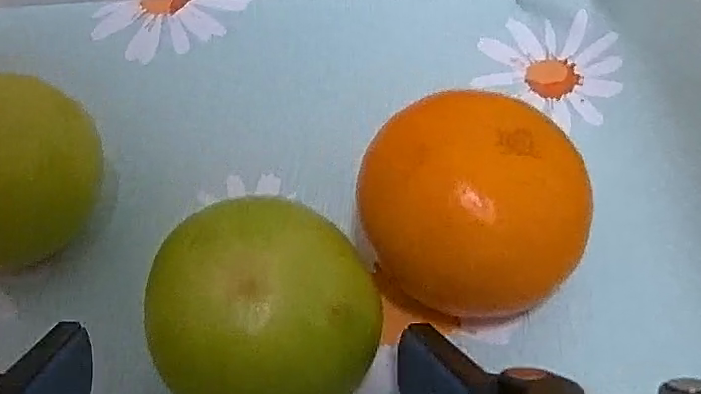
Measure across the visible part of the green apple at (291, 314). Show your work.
Real span: about 5.0 cm
Edges: (143, 314), (382, 314)
Span in the image = 382 - 143 = 239 px
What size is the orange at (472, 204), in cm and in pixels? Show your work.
Real span: about 5.7 cm
Edges: (392, 285), (554, 123)
Span in the image = sqrt((554 - 392)^2 + (285 - 123)^2) = 229 px
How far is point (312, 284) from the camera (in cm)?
14.5
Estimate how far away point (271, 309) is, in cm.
14.2
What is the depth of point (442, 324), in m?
0.186
